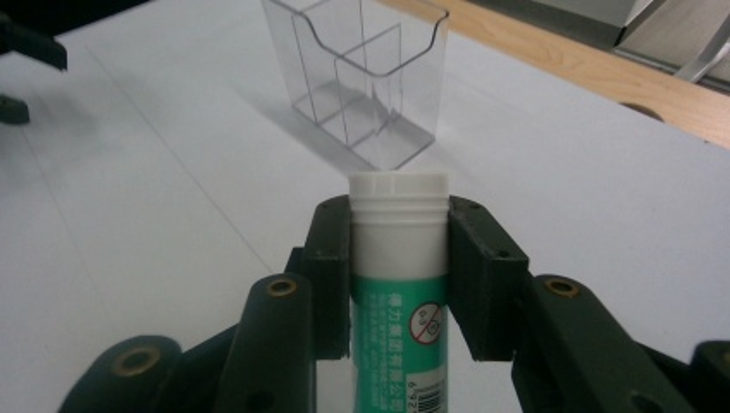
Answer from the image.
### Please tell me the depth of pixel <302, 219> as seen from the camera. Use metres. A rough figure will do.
About 0.26 metres

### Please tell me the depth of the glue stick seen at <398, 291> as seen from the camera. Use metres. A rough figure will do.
About 0.09 metres

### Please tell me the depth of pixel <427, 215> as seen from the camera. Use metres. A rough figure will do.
About 0.09 metres

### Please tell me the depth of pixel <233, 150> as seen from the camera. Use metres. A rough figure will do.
About 0.31 metres

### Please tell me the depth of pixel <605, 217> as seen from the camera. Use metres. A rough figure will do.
About 0.24 metres

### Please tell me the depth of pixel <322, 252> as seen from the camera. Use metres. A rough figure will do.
About 0.07 metres

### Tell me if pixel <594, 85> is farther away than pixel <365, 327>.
Yes

